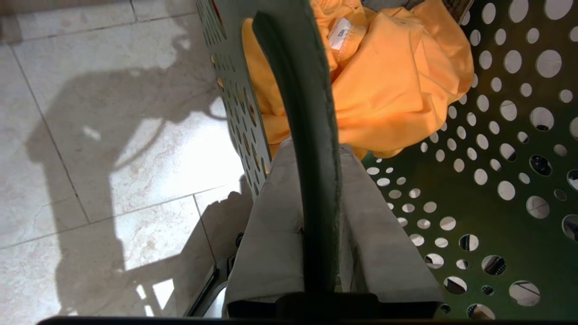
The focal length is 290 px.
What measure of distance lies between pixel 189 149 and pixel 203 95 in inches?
4.81

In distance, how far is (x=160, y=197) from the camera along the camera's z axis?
63.6 centimetres

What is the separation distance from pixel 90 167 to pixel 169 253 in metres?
0.244

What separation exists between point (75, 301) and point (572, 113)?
0.849m

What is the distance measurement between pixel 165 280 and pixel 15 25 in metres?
0.569

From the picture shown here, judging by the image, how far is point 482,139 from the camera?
24.3 cm

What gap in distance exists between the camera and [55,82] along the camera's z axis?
55.6cm

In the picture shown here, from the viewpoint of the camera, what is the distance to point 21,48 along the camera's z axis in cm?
53.4

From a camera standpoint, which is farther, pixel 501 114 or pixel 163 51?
pixel 163 51

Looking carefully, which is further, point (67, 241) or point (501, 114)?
point (67, 241)

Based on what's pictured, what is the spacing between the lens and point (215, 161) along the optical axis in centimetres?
65.5

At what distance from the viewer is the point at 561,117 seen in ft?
0.594

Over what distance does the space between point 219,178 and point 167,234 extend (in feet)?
0.550

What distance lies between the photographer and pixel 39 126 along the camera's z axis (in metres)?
0.560

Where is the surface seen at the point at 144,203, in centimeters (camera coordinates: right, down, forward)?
(-30.8, 8.1, 63.0)

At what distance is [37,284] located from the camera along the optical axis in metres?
0.610

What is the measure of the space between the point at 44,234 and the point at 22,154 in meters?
0.165

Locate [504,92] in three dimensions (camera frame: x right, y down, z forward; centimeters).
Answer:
(16.2, -5.5, 21.6)

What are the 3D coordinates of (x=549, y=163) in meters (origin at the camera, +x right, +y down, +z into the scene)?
(0.176, -0.002, 0.194)

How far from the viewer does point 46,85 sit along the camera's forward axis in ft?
1.814
